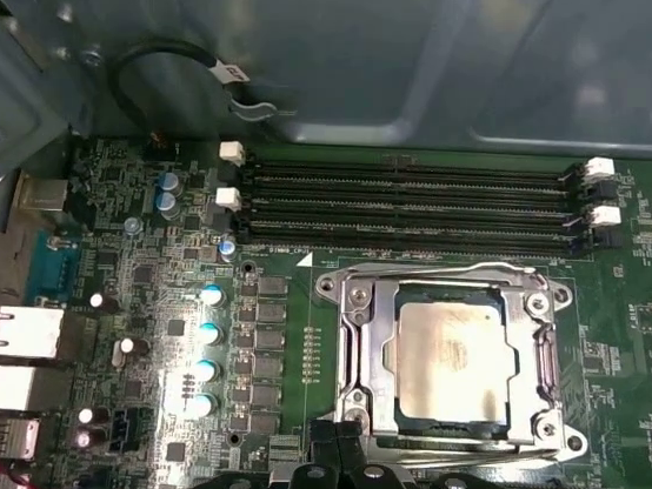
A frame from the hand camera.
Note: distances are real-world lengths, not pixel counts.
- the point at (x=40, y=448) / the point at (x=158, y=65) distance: 0.140m.
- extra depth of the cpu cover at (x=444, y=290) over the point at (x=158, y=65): 0.025m.
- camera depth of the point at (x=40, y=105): 0.138m.
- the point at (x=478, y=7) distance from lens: 0.136m.
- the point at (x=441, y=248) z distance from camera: 0.192m.
